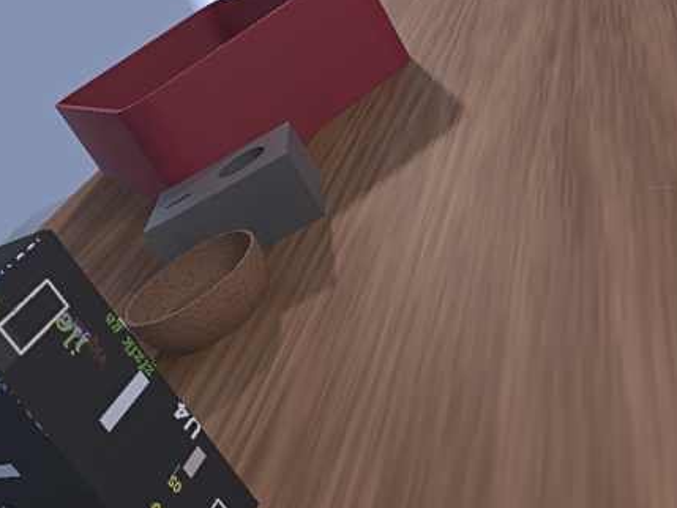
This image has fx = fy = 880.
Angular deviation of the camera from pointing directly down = 68 deg
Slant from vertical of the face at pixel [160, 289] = 5 deg
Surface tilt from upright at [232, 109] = 0 deg
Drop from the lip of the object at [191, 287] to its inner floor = 1.3 centimetres
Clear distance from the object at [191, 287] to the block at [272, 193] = 1.1 centimetres
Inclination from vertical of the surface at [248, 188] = 0 deg
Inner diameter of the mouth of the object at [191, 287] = 4.9 centimetres
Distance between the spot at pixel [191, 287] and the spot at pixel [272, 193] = 4.6 centimetres
